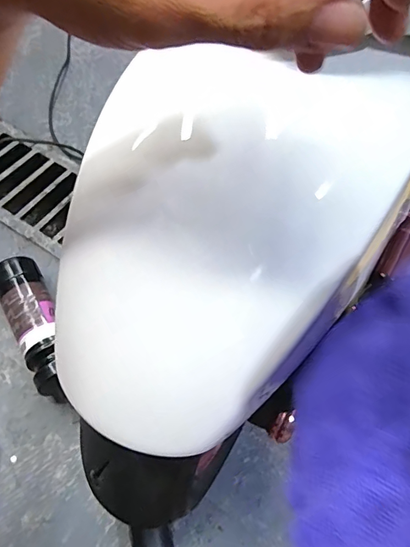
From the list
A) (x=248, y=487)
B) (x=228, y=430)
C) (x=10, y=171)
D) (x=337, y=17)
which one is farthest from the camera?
(x=10, y=171)

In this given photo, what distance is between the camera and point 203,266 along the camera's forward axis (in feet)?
0.808

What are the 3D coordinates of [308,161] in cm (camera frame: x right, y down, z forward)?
(5.8, -6.3, 24.0)

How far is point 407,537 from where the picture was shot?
0.574 ft

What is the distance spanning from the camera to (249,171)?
0.782 feet

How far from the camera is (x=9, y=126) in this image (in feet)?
3.295

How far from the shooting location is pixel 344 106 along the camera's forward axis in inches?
9.69

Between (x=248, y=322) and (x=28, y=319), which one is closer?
(x=248, y=322)

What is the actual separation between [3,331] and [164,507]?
49.5 centimetres

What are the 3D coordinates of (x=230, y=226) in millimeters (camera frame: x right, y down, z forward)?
(15, -27, 242)

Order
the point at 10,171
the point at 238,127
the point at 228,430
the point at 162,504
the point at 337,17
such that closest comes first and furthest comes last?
the point at 337,17, the point at 238,127, the point at 228,430, the point at 162,504, the point at 10,171

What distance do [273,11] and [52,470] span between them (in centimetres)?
68.8

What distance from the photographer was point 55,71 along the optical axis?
3.583ft

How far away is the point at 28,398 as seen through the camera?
2.296ft

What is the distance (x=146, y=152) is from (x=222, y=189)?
0.051 metres

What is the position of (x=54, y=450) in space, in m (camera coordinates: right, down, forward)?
(-0.230, 0.270, 0.661)

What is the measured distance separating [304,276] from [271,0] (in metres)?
0.149

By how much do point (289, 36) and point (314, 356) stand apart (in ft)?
0.716

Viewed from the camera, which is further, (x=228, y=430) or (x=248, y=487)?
(x=248, y=487)

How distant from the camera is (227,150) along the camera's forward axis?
0.239 m

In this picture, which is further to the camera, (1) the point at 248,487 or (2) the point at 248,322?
(1) the point at 248,487

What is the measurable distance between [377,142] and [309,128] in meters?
0.043

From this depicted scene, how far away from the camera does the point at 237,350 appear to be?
9.91 inches
